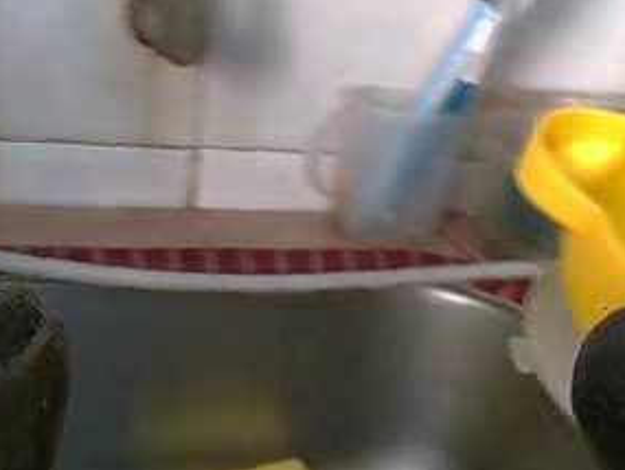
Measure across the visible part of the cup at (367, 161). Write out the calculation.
True size ≈ 8.8 cm
Endpoints: (307, 154), (455, 173)
Apparent size = √((455 − 307)² + (173 − 154)²) = 149 px
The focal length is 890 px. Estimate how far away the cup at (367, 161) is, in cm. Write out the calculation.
Depth = focal length × true size / apparent size = 890 × 8.8 / 149 = 52.6 cm
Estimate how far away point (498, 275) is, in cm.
48.1
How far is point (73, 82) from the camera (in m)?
0.49
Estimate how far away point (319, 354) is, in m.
0.49
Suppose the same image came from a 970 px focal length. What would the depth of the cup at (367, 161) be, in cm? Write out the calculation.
Depth = focal length × true size / apparent size = 970 × 8.8 / 149 = 57.3 cm
